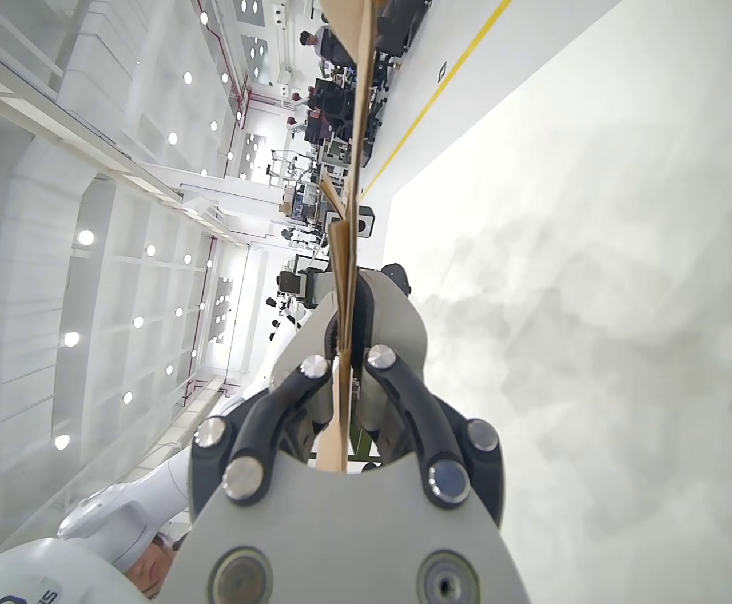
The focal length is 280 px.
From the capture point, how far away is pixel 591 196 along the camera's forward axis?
20.7 cm

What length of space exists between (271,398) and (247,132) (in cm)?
752.6

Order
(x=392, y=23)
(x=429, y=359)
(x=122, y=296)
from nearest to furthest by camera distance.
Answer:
(x=429, y=359) < (x=392, y=23) < (x=122, y=296)

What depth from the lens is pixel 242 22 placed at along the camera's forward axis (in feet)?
16.84

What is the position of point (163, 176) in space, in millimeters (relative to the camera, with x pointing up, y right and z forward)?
(2014, -3402, 4635)

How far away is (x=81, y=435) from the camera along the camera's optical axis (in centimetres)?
404.5

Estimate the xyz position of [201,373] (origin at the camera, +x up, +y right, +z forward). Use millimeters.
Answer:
(-2125, -3974, 6834)

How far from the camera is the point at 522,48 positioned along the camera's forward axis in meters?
1.17

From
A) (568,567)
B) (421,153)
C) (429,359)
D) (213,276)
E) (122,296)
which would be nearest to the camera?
(568,567)

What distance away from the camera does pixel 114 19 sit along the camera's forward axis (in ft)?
10.41

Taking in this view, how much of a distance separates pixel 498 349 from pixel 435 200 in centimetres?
30.1

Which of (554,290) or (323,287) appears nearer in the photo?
(554,290)

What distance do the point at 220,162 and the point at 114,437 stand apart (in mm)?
6063

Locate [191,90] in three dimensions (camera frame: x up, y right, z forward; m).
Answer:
(3.849, -3.168, 4.955)

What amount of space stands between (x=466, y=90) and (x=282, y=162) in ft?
16.59

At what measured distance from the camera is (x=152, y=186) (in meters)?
4.35

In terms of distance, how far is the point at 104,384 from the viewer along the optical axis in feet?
14.72

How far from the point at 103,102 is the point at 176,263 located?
11.167ft

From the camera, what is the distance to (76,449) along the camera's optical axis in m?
3.95

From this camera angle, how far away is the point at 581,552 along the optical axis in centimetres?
17.0

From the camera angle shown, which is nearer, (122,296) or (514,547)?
(514,547)

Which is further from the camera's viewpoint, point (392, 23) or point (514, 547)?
point (392, 23)

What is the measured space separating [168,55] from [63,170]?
2568 mm
